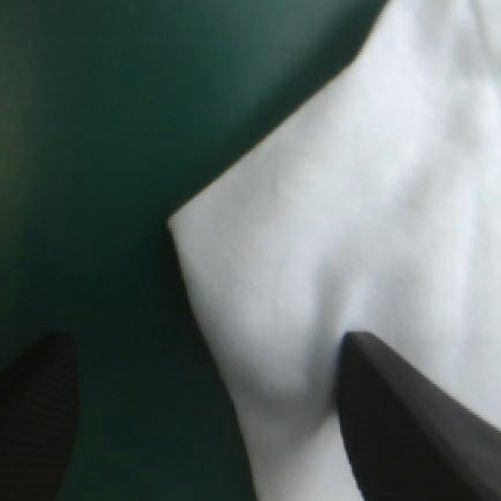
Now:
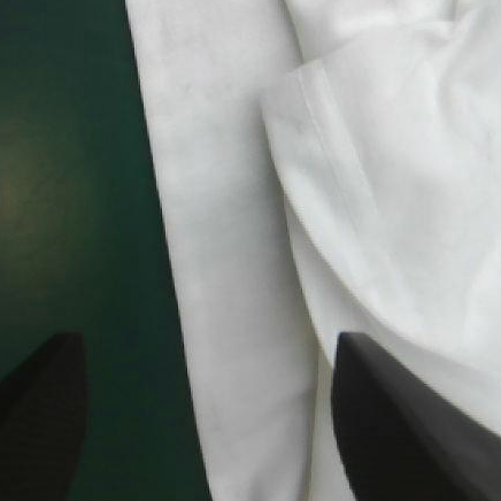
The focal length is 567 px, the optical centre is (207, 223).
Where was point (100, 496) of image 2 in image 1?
out of view
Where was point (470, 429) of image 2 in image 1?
on the gripper
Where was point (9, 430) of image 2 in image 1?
on the gripper
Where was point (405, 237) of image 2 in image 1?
out of view
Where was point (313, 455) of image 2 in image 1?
out of view
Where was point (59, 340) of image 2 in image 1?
on the gripper
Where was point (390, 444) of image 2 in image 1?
on the gripper
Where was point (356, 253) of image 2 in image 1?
out of view
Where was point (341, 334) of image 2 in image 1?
on the gripper
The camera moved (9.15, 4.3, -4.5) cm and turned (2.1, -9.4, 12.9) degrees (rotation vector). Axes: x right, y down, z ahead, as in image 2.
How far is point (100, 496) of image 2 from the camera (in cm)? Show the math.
Same point in image 1: out of view, so can't triangulate
Depth by eye: about 20.7 cm
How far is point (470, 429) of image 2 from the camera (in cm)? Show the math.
Same point in image 1: it moves with the camera, so can't triangulate
Depth by eye: about 8.1 cm
